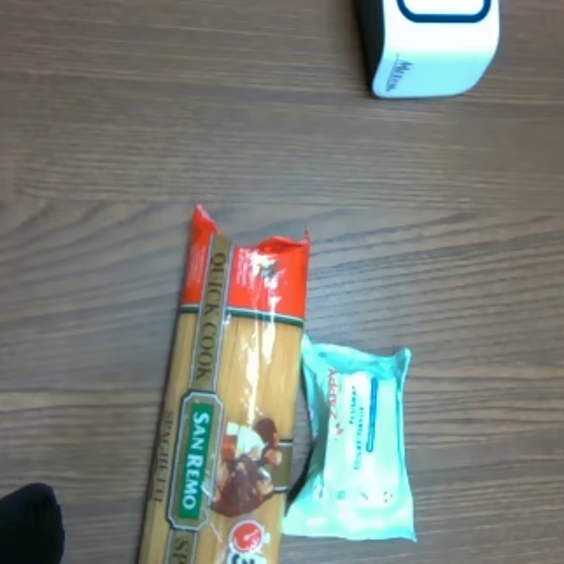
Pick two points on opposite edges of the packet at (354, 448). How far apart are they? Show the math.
Physical span ≈ 12.3 cm
Edges: (348, 538), (361, 353)
Span in the image = √((361 - 348)² + (538 - 353)²) = 185 px
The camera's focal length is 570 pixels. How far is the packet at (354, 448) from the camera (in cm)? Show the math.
Depth = focal length × physical span / span in the image = 570 × 12.3 / 185 = 37.9 cm
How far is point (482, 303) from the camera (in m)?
0.439
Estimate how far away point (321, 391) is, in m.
0.375
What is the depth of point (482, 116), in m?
0.465
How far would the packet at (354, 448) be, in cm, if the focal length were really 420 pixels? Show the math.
Depth = focal length × physical span / span in the image = 420 × 12.3 / 185 = 27.9 cm
